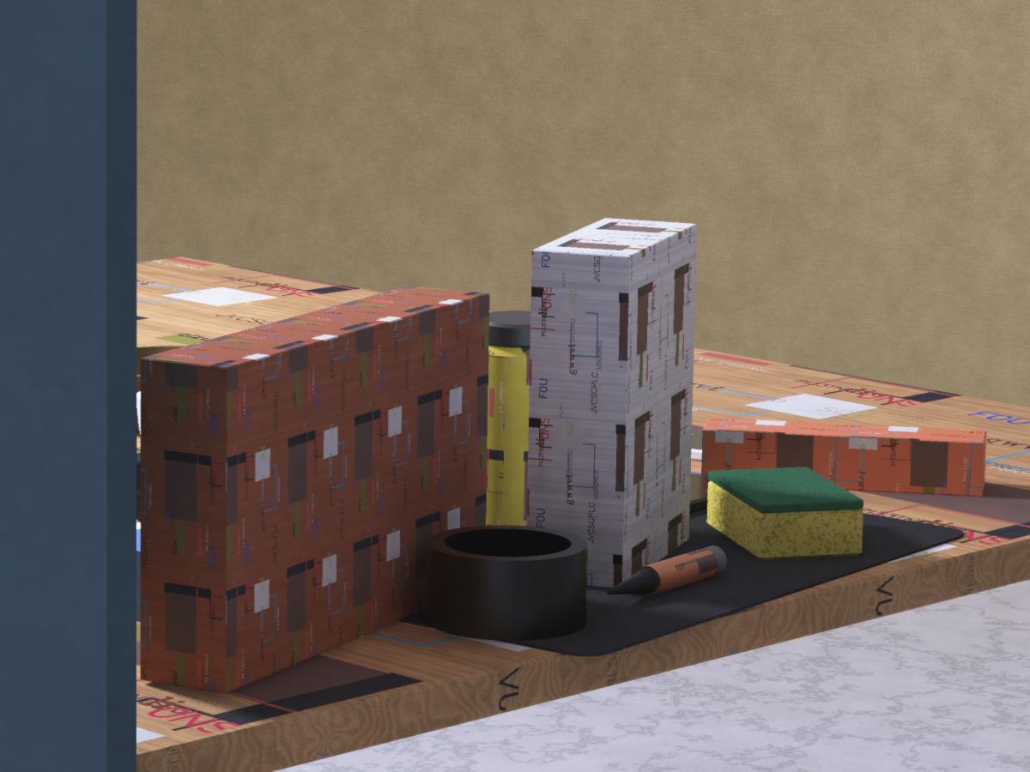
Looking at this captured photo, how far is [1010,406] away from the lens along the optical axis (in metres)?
3.101

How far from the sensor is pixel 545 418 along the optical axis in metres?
2.460

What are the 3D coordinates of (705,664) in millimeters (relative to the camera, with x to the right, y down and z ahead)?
(248, 361, 5175)

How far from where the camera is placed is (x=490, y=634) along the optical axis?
233.3cm

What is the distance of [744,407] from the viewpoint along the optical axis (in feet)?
10.098

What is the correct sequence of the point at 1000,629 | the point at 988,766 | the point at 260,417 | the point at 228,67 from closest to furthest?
the point at 260,417, the point at 988,766, the point at 1000,629, the point at 228,67

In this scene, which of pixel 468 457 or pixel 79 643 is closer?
pixel 79 643

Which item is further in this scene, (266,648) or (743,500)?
(743,500)

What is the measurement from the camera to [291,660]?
7.429 ft

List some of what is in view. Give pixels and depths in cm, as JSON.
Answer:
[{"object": "box", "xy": [305, 480], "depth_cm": 225.8}]

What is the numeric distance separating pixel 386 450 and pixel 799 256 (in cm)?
404.2

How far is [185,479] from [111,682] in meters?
0.177

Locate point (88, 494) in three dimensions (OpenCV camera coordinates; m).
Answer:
(-0.218, 0.056, 2.041)

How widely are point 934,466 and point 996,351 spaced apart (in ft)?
11.271

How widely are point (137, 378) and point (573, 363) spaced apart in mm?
535

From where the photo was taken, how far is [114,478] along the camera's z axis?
2033 mm

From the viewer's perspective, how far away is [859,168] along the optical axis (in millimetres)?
6257

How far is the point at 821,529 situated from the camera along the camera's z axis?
2557 mm
